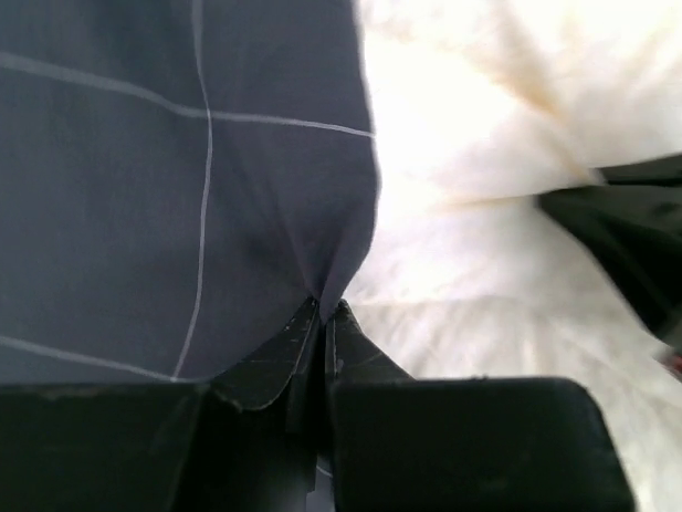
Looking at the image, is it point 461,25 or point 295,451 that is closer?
point 295,451

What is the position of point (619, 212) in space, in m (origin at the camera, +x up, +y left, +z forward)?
(0.016, -0.106, 0.163)

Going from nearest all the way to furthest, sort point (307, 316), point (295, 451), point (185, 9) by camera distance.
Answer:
point (295, 451) < point (307, 316) < point (185, 9)

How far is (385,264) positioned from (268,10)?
0.12 metres

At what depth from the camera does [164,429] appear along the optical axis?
3.1 centimetres

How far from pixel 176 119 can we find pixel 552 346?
21.7 centimetres

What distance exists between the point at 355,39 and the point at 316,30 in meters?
0.02

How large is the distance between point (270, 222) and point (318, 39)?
0.08 m

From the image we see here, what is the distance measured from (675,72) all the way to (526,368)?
0.16 metres

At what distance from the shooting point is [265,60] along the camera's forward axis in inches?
7.22

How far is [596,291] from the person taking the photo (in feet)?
0.73

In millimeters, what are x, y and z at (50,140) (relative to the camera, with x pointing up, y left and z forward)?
(51, 129, 190)

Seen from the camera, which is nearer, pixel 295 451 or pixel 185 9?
pixel 295 451

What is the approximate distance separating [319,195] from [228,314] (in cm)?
7.0

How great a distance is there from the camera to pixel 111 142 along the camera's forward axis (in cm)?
19.1

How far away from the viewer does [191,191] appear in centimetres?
19.4

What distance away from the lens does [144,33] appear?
18.2 cm

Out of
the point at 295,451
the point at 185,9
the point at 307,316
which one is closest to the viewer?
the point at 295,451

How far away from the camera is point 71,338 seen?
0.20m

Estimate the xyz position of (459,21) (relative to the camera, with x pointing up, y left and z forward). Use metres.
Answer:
(0.106, -0.053, 0.194)

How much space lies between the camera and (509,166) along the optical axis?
0.689ft

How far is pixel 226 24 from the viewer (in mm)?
180
